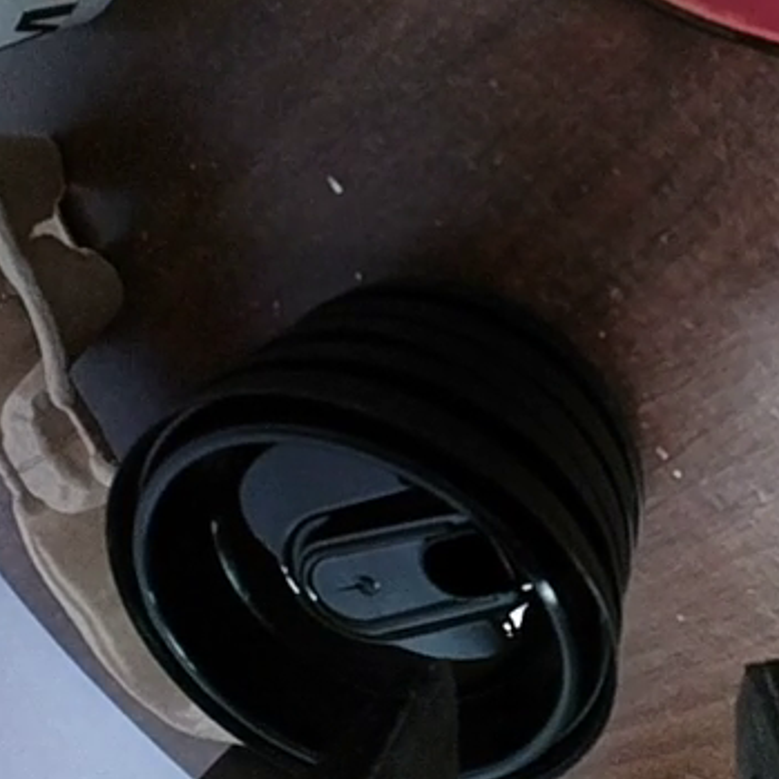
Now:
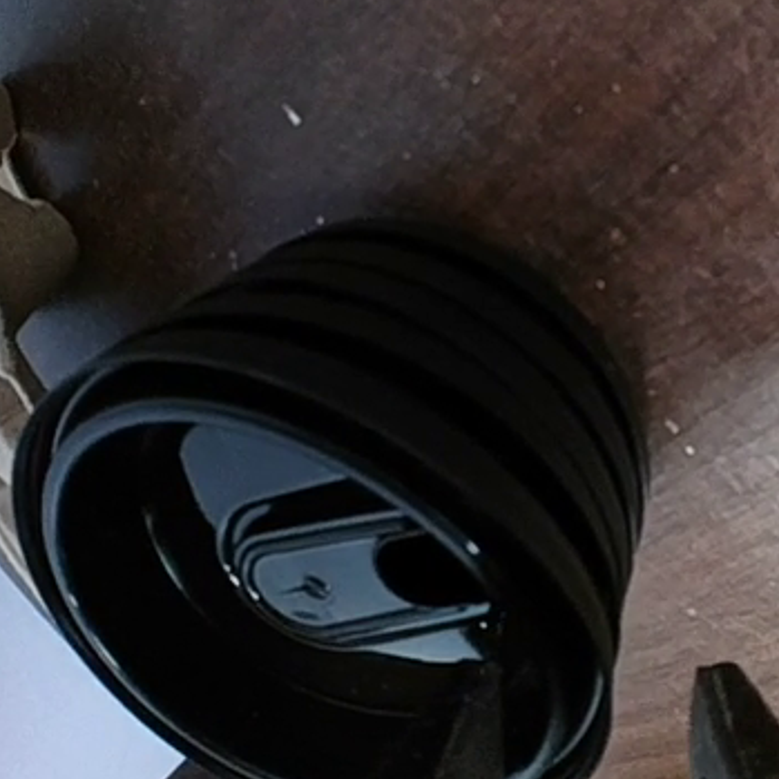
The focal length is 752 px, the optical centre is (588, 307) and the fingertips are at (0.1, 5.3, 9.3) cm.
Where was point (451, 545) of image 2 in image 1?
[495, 543]
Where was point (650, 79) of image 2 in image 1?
[644, 164]
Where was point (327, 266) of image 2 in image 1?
[374, 317]
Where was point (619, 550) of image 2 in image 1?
[622, 558]
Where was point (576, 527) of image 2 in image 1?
[590, 528]
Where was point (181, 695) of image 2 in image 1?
[240, 685]
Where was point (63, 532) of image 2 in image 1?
[151, 537]
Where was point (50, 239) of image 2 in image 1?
[99, 285]
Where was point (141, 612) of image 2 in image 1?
[205, 610]
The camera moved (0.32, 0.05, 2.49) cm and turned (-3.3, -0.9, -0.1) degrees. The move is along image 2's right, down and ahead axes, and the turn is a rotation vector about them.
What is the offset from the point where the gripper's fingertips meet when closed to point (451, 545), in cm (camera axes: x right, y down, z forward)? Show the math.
Match in image 1: (495, 543)
Lens distortion: small
With the camera's turn undone = (495, 543) rotated by (3.3, 0.9, 0.1) degrees = (508, 496)
Parallax in x = 508 − 451 = 57 px
Pixels from centre = 508 − 588 = -80 px
Depth = (focal length × move right − pixels from centre × move ahead) ÷ parallax = (752 × 0.32 − (-80) × 2.49) ÷ 57 = (240.64 − (-199.2)) ÷ 57 = 439.84 ÷ 57 = 7.7 cm
Right of the camera ≈ -1.5 cm
Down from the camera ≈ 2.6 cm
From the fingertips = (right, down, depth) − fingertips = (-1.5, 2.6, 7.7) − (0.1, 5.3, 9.3) = (-1.6, -2.7, -1.6) cm
If I closed now, would that point be between the fingertips? no
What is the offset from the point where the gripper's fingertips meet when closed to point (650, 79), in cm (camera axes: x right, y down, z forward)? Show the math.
Match in image 1: (644, 164)
Lens distortion: too large to triangulate
Estimated depth ≈ 11.3 cm
Right of the camera = (x − centre x) × depth ÷ focal length = (650 − 588) × 11.3 ÷ 752 = 0.9 cm
Down from the camera = (y − centre y) × depth ÷ focal length = (79 − 307) × 11.3 ÷ 752 = -3.4 cm
From the fingertips = (right, down, depth) − fingertips = (0.9, -3.4, 11.3) − (0.1, 5.3, 9.3) = (0.8, -8.7, 2.0) cm
If I closed now, would that point be between the fingertips? no
